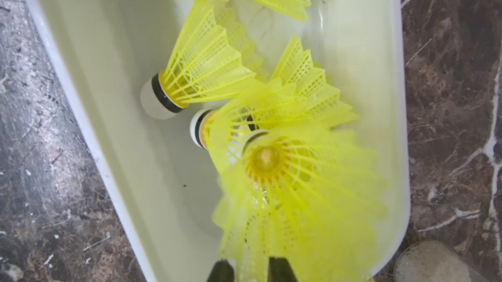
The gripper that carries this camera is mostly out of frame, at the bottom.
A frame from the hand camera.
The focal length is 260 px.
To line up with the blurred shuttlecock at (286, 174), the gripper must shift right.
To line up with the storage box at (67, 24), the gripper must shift left.
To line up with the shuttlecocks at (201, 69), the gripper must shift left.
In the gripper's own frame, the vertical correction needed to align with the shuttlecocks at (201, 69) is 1.9 inches up.
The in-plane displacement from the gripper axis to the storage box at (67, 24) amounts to 3.3 inches left and 2.8 inches up.
